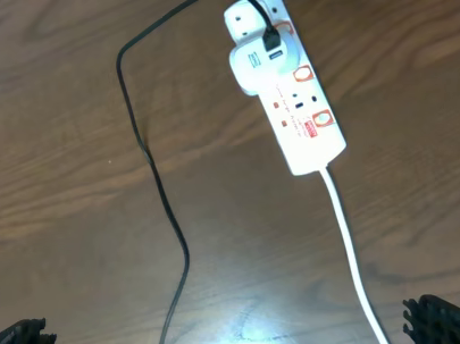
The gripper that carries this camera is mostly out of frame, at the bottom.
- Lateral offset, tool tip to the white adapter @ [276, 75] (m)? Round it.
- Right: 0.06 m
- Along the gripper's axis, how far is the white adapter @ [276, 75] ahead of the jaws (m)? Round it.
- About 0.32 m
